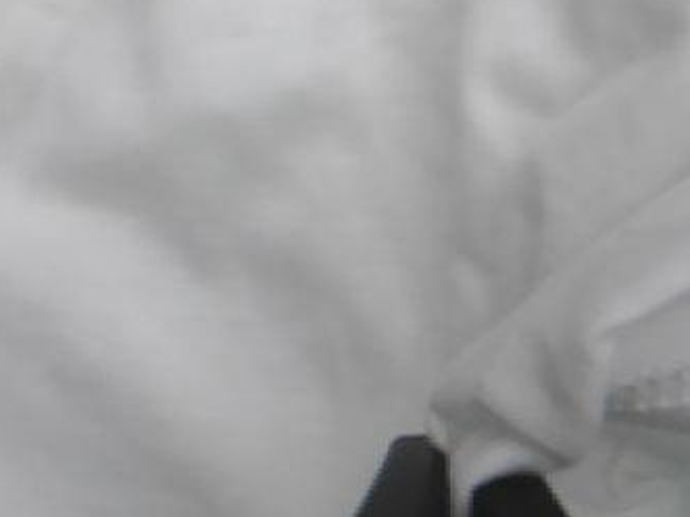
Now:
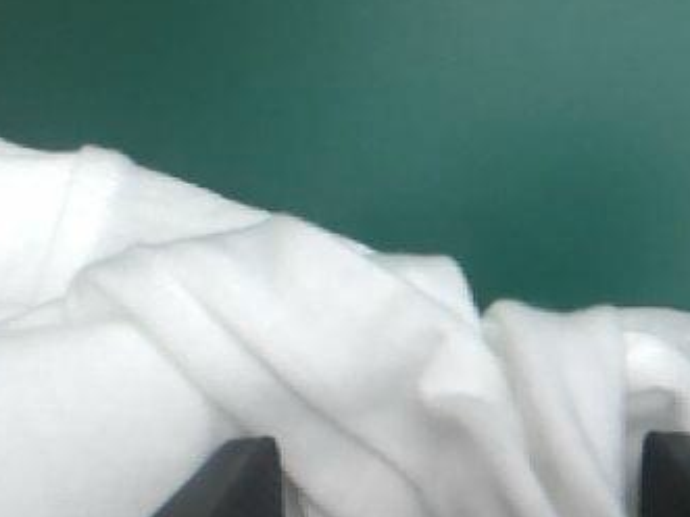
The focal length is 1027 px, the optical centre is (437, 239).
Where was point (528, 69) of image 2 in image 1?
out of view
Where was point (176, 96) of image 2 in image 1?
out of view
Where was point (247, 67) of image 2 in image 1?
out of view
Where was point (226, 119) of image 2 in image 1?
out of view
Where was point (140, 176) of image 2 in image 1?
out of view
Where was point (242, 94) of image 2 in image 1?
out of view
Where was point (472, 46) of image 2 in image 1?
out of view
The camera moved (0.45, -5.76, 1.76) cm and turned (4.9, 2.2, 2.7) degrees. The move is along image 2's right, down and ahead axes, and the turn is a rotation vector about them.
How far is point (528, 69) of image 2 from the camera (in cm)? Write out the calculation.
In image 1: out of view, so can't triangulate
Estimated depth: about 16.0 cm
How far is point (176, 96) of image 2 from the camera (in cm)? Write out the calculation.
In image 1: out of view, so can't triangulate
Estimated depth: about 16.8 cm
